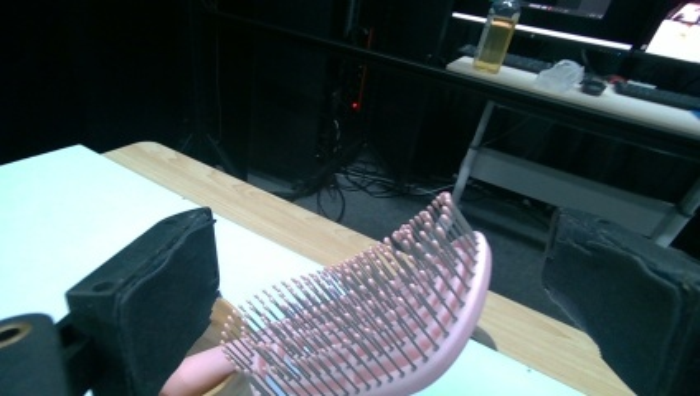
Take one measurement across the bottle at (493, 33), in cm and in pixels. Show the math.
Physical size ≈ 7.7 cm
Endpoints: (482, 30), (509, 39)
Apparent size = sqrt((509 - 482)^2 + (39 - 30)^2) = 28 px
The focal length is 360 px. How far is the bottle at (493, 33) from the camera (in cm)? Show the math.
Distance from the camera = focal length * physical size / apparent size = 360 * 7.7 / 28 = 99.0 cm
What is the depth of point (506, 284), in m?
1.41
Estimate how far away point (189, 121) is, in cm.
135.6
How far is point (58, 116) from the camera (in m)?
1.05
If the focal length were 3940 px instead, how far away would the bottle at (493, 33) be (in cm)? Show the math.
Distance from the camera = focal length * physical size / apparent size = 3940 * 7.7 / 28 = 1083.5 cm
